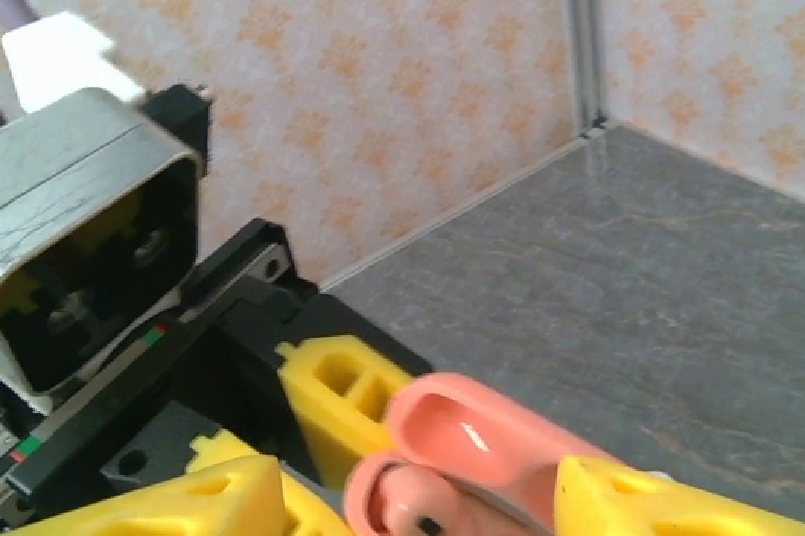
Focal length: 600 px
### how much to move the arm left or right and up or down so it lines up with the pink earbud at (426, 518)
Report lengths in cm. Number only. Count right and up as positive.
0.2, -2.5

### If the hand keeps moving straight where it points, how far until the fingertips are level with the pink case at (452, 427) in cm? Number only.
3.1

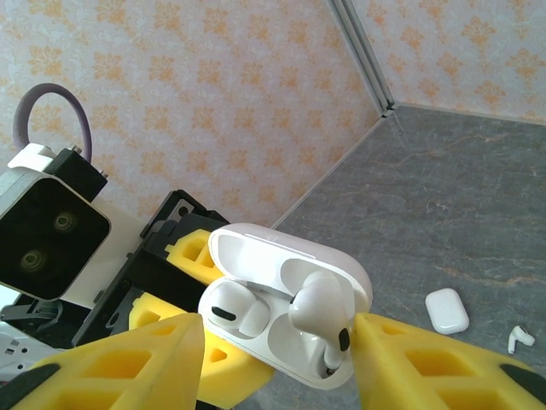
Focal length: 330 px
### how much to move the arm left or right and up or down so it lines up with the white charging case at (266, 260)
Report lengths in cm. Number only. Use signs: + is right and up.
-0.4, 0.8

### If the hand keeps moving straight where it points, how far until the fingertips are level with the white earbud at (518, 335) in cm? Number only.
20.9

